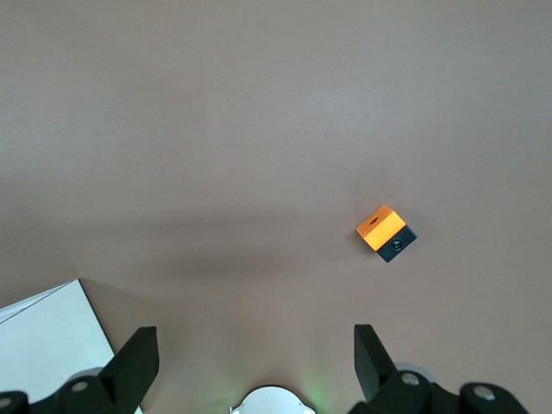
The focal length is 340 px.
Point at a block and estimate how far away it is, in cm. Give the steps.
Location: (384, 230)
Edge pixels: (370, 215), (402, 250)
Span in pixels = √((402 - 370)² + (250 - 215)²) = 47 px
Real span ≈ 8.5 cm
Depth = focal length × real span / span in pixels = 340 × 8.5 / 47 = 61.5 cm
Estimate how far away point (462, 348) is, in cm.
69.3
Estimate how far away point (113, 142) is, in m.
0.647
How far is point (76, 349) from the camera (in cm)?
62.0
